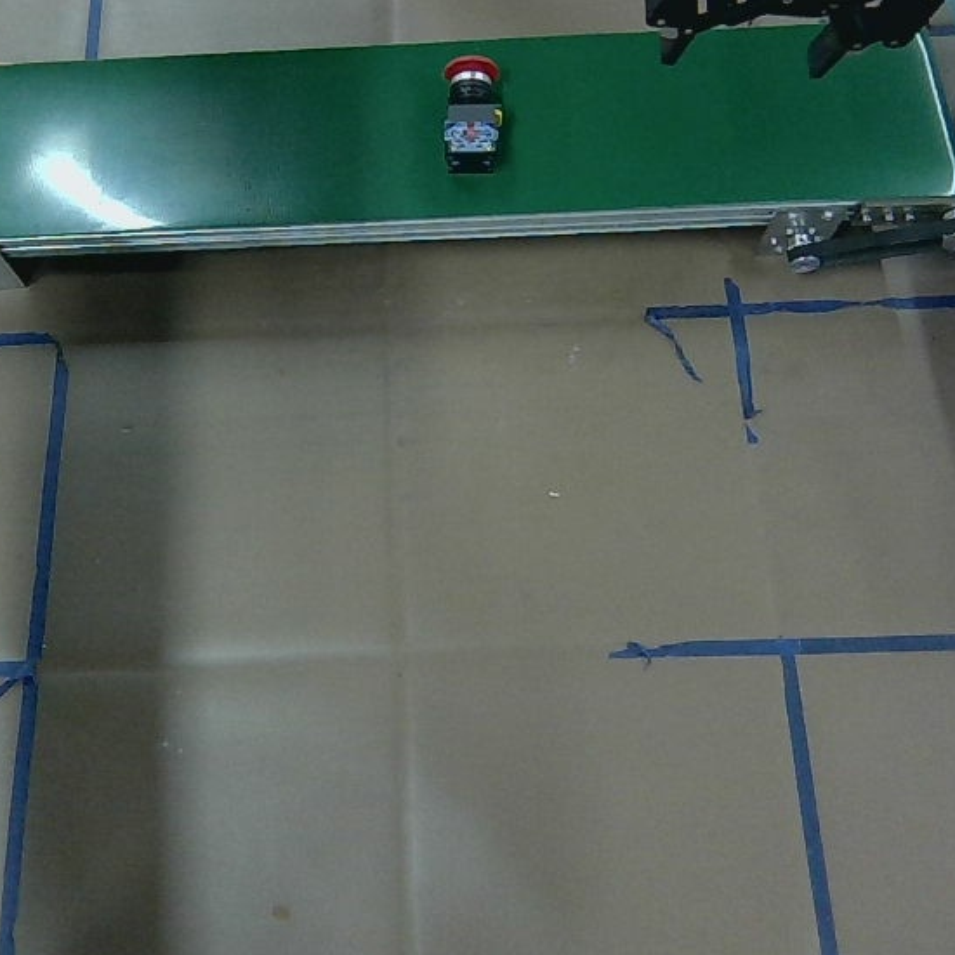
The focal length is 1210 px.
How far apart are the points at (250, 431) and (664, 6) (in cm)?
40.1
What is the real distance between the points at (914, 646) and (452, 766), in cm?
30.3
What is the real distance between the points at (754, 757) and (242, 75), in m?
0.583
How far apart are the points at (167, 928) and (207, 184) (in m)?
0.483
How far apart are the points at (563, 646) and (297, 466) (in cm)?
21.5
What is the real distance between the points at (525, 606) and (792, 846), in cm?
21.0
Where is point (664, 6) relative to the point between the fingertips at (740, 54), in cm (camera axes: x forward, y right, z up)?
-6.9, -6.2, 1.0
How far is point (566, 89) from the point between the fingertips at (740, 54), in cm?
17.7
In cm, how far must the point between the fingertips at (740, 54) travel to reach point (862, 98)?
19.4
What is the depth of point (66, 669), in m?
0.798
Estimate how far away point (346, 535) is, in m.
0.822
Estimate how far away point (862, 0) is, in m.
0.595
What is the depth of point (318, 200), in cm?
85.1
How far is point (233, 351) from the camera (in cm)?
87.8
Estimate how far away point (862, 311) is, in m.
0.869
